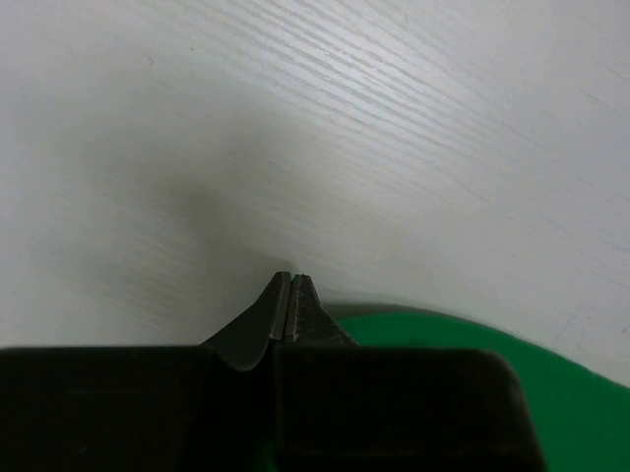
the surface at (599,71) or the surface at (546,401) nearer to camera the surface at (599,71)
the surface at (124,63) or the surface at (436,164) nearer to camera the surface at (124,63)
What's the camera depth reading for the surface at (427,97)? 145mm
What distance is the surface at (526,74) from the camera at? 145mm
